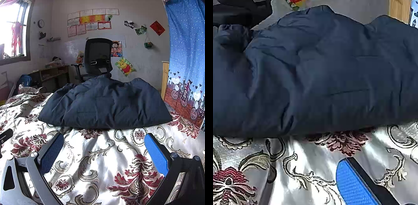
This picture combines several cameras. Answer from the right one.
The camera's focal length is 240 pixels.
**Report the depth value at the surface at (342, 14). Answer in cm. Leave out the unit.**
220.4

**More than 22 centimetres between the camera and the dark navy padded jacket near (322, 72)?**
Yes.

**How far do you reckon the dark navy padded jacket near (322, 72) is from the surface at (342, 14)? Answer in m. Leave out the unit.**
2.018

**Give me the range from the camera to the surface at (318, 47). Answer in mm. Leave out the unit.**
403

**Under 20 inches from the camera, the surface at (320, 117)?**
Yes.

